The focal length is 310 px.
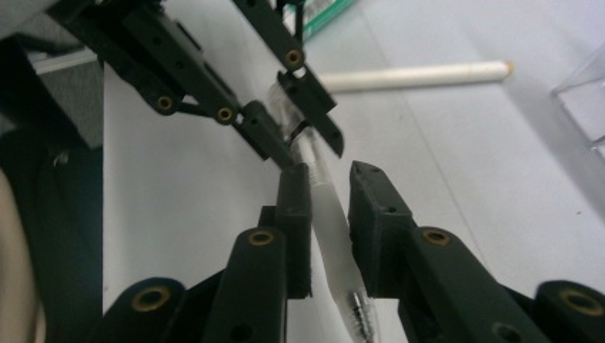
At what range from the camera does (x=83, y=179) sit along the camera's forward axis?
1.021 ft

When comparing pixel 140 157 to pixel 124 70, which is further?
pixel 140 157

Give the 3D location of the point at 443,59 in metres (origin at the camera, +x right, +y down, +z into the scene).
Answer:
(0.099, -0.078, 0.216)

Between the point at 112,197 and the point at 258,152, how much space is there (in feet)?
0.35

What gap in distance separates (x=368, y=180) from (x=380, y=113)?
0.12 metres

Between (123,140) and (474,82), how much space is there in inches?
9.20

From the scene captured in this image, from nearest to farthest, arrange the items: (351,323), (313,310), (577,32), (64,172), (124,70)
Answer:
(351,323) → (124,70) → (313,310) → (577,32) → (64,172)

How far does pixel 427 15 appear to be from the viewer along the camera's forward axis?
0.23 m

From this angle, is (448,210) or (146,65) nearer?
(146,65)

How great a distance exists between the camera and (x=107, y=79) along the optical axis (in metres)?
0.22

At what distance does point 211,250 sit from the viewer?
171 mm

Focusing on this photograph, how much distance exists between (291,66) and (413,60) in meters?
0.13

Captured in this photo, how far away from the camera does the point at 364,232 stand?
0.08 meters

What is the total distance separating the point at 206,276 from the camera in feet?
0.54

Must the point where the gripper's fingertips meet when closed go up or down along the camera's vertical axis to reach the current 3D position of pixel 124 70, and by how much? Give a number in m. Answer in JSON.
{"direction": "up", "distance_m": 0.043}

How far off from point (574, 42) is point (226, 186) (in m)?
0.26

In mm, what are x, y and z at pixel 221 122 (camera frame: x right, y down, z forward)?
(-32, -20, 125)

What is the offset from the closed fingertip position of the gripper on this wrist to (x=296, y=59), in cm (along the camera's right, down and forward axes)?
(-1.1, -5.1, 1.1)

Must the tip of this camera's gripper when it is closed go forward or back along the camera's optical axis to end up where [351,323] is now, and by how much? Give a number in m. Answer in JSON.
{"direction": "back", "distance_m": 0.024}

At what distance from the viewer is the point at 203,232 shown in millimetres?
175

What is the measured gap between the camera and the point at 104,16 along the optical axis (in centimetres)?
10.2

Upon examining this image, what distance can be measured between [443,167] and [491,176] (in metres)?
0.03

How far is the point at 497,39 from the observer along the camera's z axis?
0.725 feet

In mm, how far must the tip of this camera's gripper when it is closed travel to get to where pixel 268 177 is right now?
80

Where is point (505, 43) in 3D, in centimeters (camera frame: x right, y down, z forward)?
(14.5, -9.1, 21.9)

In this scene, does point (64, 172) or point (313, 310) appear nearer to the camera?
point (313, 310)

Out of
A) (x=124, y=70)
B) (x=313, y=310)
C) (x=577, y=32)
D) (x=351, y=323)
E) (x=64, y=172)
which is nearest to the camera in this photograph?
(x=351, y=323)
